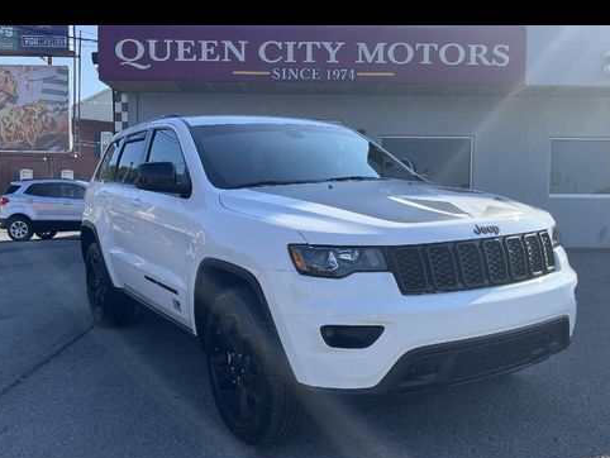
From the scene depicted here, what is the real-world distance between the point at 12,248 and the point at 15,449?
444 inches

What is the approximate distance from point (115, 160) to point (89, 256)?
3.35 ft

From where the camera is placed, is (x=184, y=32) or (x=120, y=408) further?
(x=184, y=32)

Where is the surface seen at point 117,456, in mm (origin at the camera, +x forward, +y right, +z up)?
(3153, -1009, -1220)

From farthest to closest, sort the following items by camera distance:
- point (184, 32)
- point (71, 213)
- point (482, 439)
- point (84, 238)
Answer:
point (71, 213)
point (184, 32)
point (84, 238)
point (482, 439)

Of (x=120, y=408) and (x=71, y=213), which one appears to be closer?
(x=120, y=408)

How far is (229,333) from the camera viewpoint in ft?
10.7

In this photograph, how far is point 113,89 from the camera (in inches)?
448

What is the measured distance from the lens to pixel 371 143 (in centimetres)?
494

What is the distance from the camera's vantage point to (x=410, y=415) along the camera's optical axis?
3.59 metres

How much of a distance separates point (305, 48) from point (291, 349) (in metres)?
8.43

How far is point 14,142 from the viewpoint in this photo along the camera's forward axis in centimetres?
1984

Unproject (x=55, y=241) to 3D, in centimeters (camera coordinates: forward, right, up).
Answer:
(1555, -651, -32)

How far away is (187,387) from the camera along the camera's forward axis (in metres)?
4.19

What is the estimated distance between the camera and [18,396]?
408cm

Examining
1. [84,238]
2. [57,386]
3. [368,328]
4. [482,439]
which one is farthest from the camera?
[84,238]

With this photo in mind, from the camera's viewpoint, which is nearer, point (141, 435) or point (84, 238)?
point (141, 435)

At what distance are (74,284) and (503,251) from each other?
6991 mm

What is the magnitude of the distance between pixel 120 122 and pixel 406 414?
995cm

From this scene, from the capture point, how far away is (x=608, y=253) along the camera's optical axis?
11.4 meters

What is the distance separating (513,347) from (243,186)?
1834 millimetres

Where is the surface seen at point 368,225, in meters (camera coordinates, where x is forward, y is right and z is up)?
(2.87, 0.31, 0.01)

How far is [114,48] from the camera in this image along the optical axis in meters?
10.2
